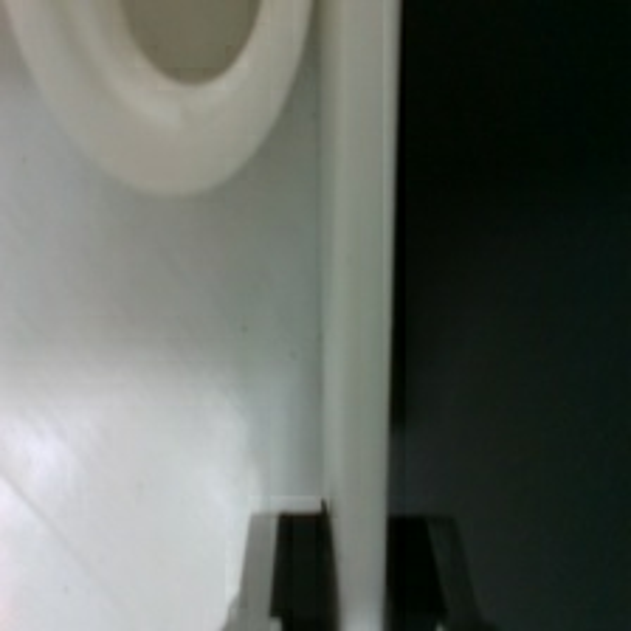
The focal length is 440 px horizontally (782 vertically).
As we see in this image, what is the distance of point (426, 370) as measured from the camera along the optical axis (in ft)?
0.425

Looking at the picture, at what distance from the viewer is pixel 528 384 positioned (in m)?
0.134

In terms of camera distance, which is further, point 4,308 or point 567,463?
point 567,463

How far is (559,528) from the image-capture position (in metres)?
0.144

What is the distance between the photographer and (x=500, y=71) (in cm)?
11.6

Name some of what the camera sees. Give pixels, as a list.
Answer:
- round corner socket (184, 71)

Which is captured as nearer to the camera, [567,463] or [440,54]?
[440,54]

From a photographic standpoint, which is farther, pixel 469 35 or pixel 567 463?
pixel 567 463

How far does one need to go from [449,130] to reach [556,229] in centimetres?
3.6

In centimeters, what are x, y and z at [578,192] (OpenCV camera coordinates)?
(7.2, -1.8, 12.4)

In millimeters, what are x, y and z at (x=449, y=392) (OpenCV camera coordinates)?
(38, 14, 132)

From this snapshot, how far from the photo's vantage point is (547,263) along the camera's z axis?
127mm

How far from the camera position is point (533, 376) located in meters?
0.133

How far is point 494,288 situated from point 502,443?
2.9cm

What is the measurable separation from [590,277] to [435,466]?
0.054 metres

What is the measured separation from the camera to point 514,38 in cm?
11.5

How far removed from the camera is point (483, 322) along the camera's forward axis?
0.128m
